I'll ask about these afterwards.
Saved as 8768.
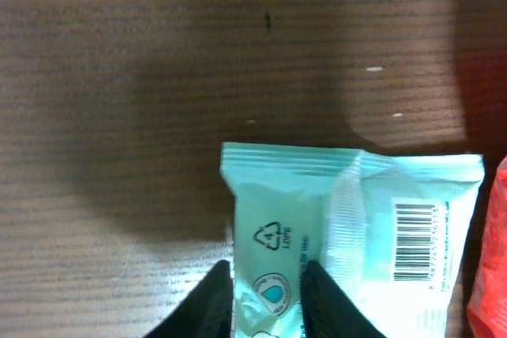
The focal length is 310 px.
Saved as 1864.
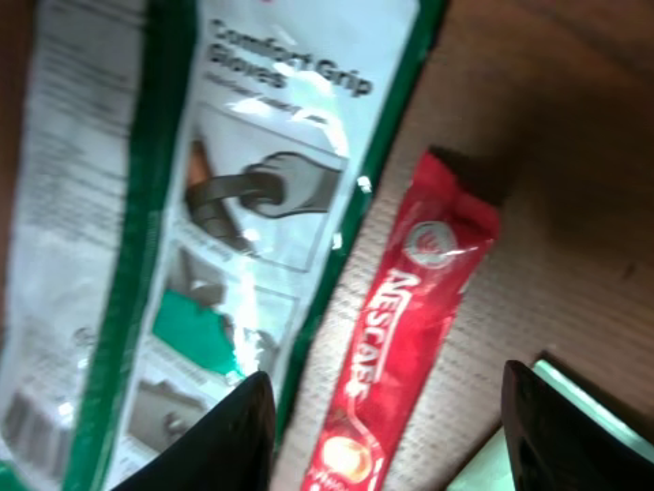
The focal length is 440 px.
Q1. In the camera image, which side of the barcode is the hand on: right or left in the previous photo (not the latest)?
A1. Left

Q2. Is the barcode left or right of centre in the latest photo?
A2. Left

